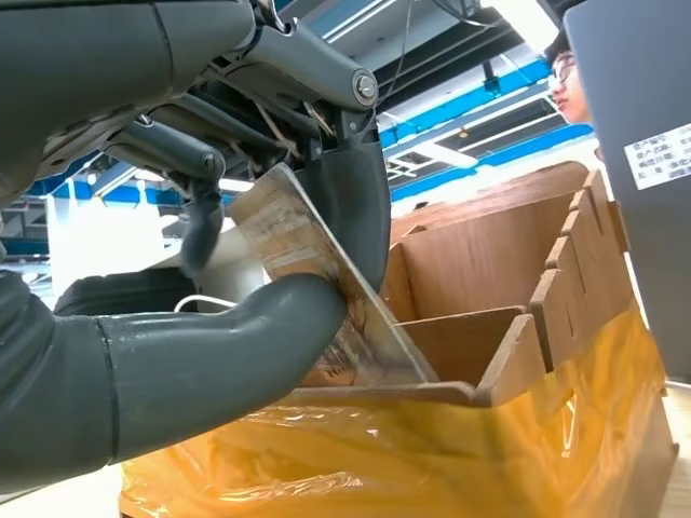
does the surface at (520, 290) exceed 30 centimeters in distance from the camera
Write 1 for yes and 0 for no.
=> 0
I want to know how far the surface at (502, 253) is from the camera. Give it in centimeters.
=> 22.1 centimeters
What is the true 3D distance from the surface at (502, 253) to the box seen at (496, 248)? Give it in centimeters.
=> 0.4 centimeters
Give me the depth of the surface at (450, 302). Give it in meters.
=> 0.238 meters
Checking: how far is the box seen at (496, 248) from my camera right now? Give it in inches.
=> 8.8 inches
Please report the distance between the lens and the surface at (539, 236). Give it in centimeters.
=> 21.2 centimeters
